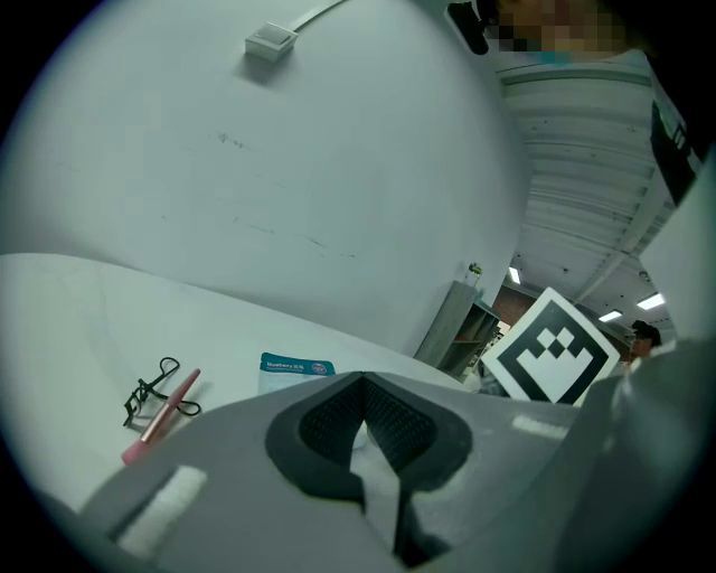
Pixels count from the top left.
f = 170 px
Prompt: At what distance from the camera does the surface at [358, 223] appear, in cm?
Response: 42.1cm.

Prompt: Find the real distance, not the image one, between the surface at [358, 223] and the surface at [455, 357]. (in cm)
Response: 113.9cm.

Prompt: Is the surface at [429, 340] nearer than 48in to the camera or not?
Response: Yes.

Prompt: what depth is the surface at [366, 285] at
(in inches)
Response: 20.0in.

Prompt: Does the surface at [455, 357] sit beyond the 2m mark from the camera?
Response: No.

